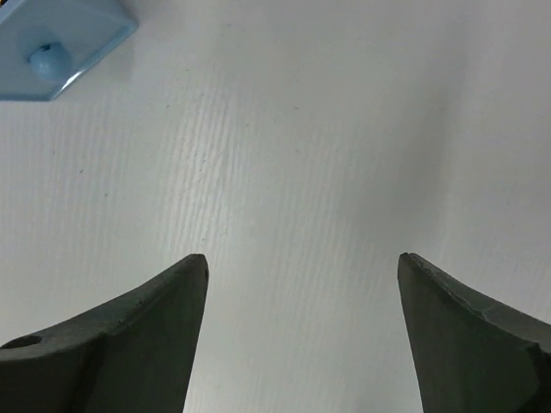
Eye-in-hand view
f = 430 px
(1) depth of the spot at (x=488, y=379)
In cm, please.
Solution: about 7.3cm
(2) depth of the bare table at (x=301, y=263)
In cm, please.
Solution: about 24.5cm
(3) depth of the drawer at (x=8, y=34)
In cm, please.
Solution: about 18.2cm
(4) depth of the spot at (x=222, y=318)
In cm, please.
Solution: about 26.3cm
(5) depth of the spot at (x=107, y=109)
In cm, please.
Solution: about 25.2cm
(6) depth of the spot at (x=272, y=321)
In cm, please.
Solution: about 25.6cm
